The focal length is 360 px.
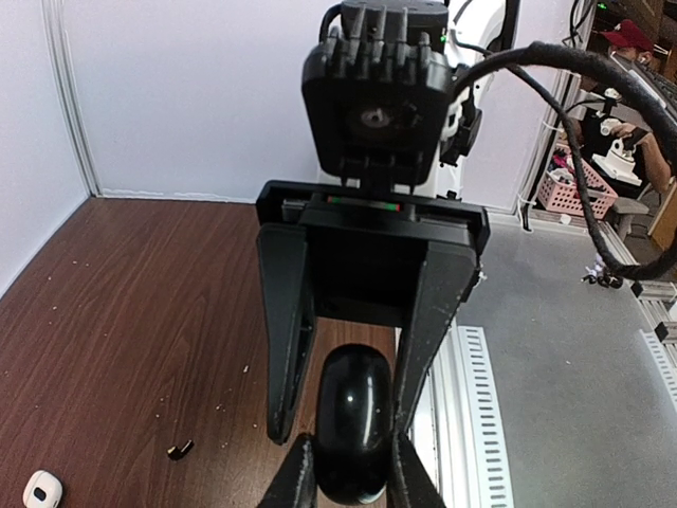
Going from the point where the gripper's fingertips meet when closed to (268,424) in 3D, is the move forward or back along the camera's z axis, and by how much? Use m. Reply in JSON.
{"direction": "forward", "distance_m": 0.019}

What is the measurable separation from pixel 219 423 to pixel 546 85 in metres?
0.75

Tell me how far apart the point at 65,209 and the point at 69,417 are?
539 millimetres

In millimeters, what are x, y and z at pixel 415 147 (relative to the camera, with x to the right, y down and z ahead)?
(18, -31, 91)

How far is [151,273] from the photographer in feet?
1.71

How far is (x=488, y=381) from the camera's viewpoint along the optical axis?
414 mm

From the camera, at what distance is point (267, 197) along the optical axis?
0.489 feet

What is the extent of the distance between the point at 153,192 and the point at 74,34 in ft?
1.38

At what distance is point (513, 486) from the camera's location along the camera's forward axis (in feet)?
1.02

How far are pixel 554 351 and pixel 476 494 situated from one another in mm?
249

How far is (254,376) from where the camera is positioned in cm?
40.7

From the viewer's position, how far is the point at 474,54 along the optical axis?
27.5 centimetres

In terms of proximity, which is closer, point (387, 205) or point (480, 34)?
point (387, 205)

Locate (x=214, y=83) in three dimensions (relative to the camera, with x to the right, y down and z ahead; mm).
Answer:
(-252, -342, 581)

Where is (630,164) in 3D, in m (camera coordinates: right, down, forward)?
(0.976, -0.344, 0.930)

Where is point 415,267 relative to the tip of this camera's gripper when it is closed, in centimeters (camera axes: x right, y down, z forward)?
(2.7, -5.2, 5.2)

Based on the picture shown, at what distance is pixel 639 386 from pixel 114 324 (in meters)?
0.79

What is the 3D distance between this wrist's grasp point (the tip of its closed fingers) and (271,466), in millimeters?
292

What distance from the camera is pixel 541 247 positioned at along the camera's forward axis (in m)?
0.64

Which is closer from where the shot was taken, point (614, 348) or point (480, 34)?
point (480, 34)

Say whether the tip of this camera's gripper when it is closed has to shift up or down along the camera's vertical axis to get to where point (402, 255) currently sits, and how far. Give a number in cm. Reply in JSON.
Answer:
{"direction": "up", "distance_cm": 5.7}

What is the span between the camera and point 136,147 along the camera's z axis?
66.9 cm

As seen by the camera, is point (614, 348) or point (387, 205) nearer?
point (387, 205)

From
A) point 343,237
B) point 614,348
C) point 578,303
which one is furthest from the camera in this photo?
point 578,303

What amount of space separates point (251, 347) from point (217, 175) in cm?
43.6

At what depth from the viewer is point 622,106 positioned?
49.6 cm

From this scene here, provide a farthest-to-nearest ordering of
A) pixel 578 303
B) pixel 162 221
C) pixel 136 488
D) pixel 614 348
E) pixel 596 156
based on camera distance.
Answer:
pixel 596 156 > pixel 162 221 > pixel 578 303 > pixel 614 348 > pixel 136 488
